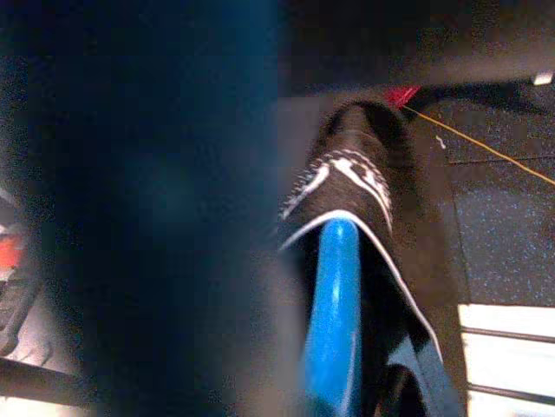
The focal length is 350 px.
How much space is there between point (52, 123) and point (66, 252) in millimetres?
33

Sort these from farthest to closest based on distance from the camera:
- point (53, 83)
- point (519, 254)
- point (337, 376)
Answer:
point (519, 254) → point (53, 83) → point (337, 376)

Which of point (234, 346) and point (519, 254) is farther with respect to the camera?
point (519, 254)

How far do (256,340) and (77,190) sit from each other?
5.9 cm

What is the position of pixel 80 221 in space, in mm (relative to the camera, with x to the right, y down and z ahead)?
(-51, 5, 91)

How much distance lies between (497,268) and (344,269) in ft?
3.148

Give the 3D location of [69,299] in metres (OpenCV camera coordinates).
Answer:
(-0.052, 0.025, 0.087)

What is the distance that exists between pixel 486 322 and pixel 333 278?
0.897m

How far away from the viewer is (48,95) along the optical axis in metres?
0.087

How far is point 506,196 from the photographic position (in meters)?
0.973

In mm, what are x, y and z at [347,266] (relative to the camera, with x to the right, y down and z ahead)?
(16, 15, 79)

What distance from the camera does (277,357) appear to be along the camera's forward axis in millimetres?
83

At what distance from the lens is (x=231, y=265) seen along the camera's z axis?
0.266ft

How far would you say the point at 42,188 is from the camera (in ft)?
0.293

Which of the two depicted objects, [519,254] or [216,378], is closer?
[216,378]

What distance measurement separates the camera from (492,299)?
2.695 feet

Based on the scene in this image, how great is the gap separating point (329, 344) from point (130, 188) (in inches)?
2.48

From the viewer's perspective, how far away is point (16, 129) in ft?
0.293

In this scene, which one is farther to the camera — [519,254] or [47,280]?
[519,254]

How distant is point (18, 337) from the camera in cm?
77.8

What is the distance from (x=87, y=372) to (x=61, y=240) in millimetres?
34

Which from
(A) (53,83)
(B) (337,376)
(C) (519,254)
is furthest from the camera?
(C) (519,254)

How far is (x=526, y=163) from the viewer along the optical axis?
1017 millimetres
